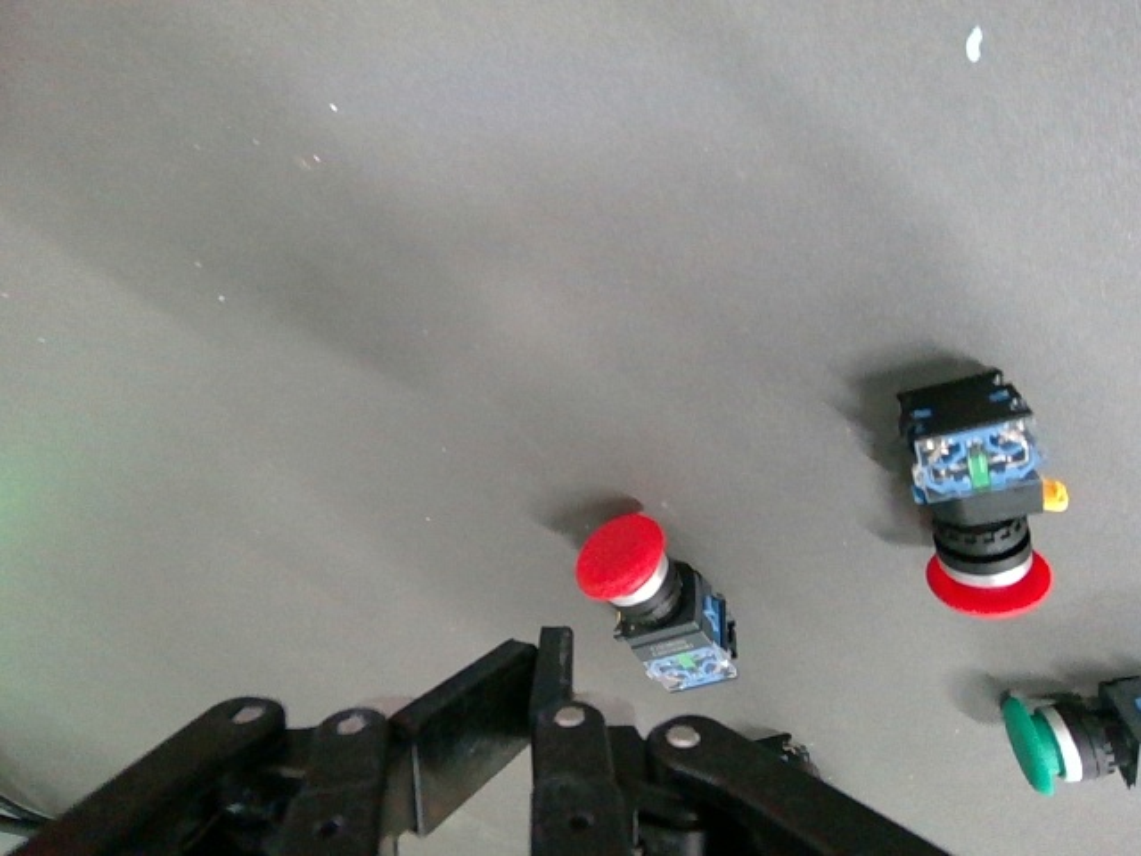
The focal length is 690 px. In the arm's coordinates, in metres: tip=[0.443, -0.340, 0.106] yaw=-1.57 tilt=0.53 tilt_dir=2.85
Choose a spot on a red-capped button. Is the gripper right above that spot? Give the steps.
Red-capped button: at (619, 557)
Where the gripper would land: (595, 436)
Gap right in the image ≈ 0.012 m
Gap up in the image ≈ -0.035 m
Image right, in the arm's axes = (cos(yaw), sin(yaw)) = (cos(-1.57), sin(-1.57)) = (0.001, -1.000)
Image up, in the arm's axes = (-sin(yaw), cos(yaw)) = (1.000, 0.001)
Move = gap right * image right + gap up * image up = 0.012 * (0.001, -1.000) + (-0.035) * (1.000, 0.001) = (-0.035, -0.012) m
Goal = tip + move = (0.443, -0.340) + (-0.035, -0.012) = (0.408, -0.352) m
Distance to move = sqrt((-0.035)^2 + (-0.012)^2) = 0.037 m
Lined up (within 0.02 m)? 0.037 >= 0.02, so no
